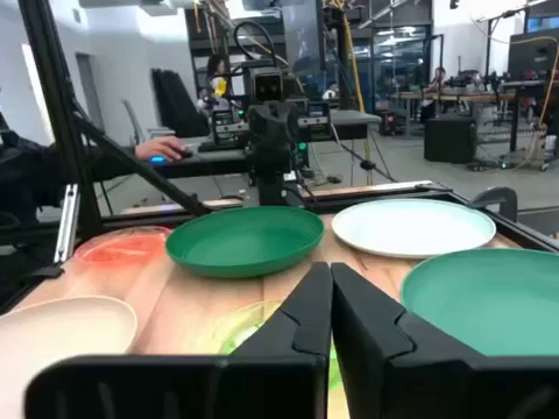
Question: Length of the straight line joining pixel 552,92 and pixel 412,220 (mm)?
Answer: 4098 mm.

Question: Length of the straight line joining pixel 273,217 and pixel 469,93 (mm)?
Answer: 4217 mm.

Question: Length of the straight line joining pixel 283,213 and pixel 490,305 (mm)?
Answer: 370 mm.

